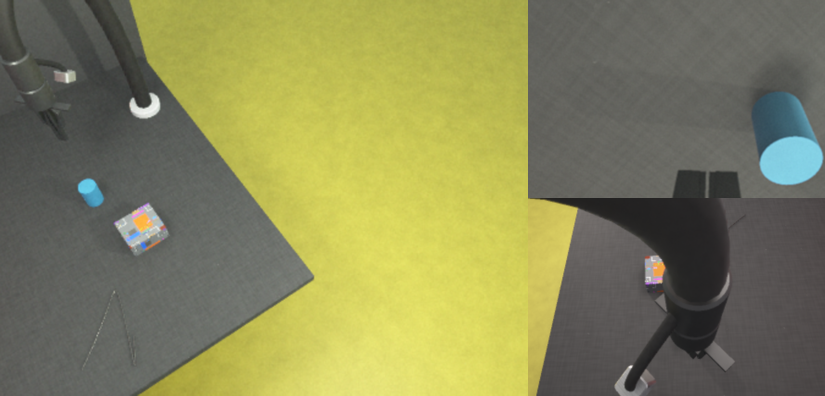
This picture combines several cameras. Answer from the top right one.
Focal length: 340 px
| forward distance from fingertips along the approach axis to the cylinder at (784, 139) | 94 millimetres |
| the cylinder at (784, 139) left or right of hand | Right |
